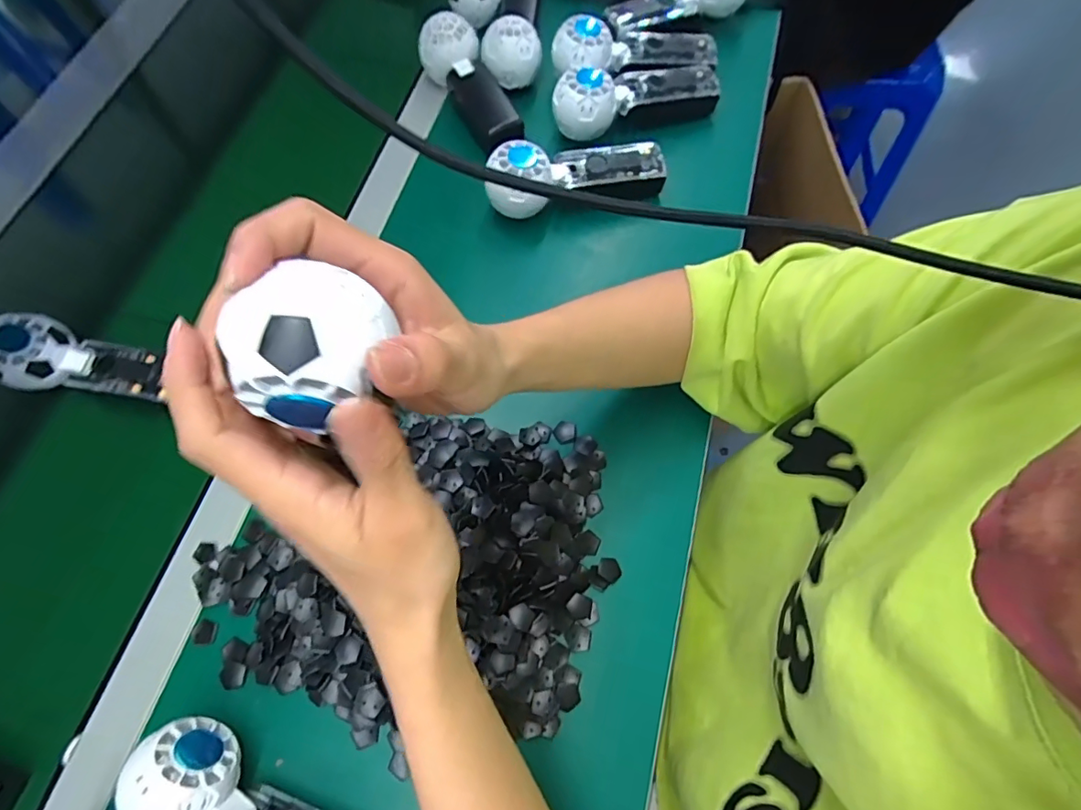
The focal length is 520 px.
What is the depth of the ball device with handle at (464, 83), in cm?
56.0
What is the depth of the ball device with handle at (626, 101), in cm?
53.5
